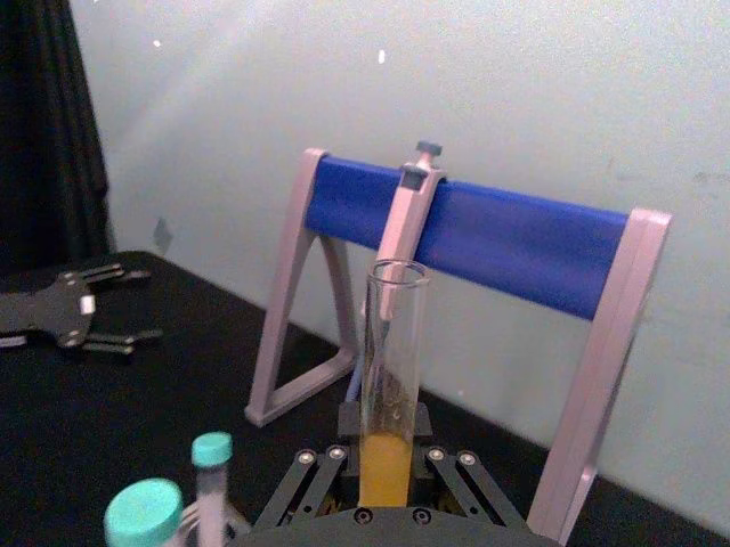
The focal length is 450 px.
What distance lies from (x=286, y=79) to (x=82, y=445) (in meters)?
0.46

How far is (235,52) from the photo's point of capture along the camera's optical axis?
59.8cm

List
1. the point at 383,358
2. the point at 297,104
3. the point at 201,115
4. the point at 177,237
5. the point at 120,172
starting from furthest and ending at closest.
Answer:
1. the point at 120,172
2. the point at 177,237
3. the point at 201,115
4. the point at 297,104
5. the point at 383,358

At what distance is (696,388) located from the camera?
36.1 cm

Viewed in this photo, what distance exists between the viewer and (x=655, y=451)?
39.3 centimetres

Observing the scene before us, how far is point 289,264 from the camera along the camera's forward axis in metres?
0.42

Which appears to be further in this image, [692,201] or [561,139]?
[561,139]

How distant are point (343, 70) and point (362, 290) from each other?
0.26m

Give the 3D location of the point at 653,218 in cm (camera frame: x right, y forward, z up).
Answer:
(16.6, 25.4, 3.2)

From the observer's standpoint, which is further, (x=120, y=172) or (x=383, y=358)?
(x=120, y=172)

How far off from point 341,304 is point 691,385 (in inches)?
13.26

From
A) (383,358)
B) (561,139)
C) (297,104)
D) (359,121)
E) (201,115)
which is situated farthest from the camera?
(201,115)

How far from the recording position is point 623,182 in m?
0.35

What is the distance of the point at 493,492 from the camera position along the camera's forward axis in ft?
0.40

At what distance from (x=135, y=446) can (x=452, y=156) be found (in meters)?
0.41

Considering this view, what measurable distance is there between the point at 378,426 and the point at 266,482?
0.31 metres

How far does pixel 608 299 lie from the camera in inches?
10.44

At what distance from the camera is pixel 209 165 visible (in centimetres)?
69.9

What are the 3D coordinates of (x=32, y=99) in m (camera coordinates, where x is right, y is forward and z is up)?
(-0.630, 0.851, 0.334)

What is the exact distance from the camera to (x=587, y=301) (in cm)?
27.6

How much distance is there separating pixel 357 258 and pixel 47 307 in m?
0.32

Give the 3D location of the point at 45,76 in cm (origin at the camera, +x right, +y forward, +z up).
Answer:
(-58.7, 82.4, 36.6)

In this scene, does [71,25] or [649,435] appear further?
[71,25]
